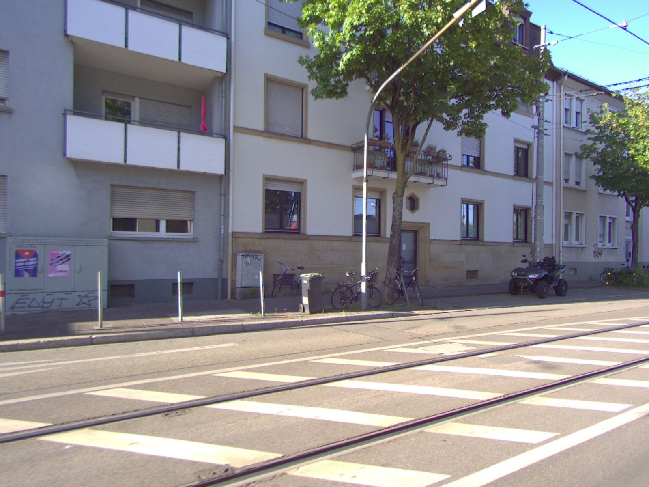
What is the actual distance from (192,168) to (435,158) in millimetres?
9543

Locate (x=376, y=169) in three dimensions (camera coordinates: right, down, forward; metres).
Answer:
(1.78, -2.46, 13.85)

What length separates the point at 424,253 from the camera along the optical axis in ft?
53.8

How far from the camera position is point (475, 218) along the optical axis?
60.2 feet

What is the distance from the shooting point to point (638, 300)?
13102 millimetres

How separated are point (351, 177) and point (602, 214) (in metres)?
18.6

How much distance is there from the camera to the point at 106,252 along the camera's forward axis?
10.1 meters

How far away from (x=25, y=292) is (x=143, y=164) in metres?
4.04

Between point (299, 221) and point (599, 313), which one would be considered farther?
point (299, 221)

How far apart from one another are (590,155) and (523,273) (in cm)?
952

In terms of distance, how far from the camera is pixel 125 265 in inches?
408

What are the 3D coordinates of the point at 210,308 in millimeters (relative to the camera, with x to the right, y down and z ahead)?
(-2717, 1477, 9416)

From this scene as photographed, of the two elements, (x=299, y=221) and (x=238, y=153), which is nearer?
(x=238, y=153)

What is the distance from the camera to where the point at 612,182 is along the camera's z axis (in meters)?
20.0

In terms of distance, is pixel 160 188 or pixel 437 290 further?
pixel 437 290

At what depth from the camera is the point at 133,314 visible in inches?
333

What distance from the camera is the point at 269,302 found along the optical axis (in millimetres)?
10502

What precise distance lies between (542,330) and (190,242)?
8897 mm

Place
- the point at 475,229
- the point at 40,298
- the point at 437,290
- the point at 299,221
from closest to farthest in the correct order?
the point at 40,298 → the point at 299,221 → the point at 437,290 → the point at 475,229

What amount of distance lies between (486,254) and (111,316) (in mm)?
15660

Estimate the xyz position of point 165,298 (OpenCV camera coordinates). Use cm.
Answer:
(-438, 147, 1084)

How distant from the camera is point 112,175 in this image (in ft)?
33.5

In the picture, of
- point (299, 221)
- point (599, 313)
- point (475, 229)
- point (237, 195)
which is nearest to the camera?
point (599, 313)
